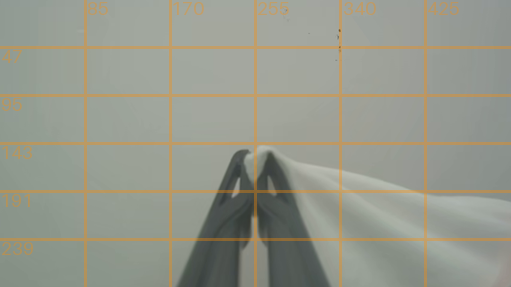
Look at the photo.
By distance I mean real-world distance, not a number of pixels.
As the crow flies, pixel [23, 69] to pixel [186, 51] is 8.9 inches.
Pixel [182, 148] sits 19.9 inches from the camera.
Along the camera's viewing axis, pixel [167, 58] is 17.9 inches out.
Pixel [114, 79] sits 17.7 inches from the camera.
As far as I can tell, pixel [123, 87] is 17.6 inches from the camera.
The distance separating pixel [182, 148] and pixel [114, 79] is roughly 5.9 inches.
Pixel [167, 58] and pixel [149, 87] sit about 2.1 inches from each other.
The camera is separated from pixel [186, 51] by 18.1 inches.
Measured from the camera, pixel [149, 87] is 17.9 inches away.
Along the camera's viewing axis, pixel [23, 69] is 16.3 inches out.
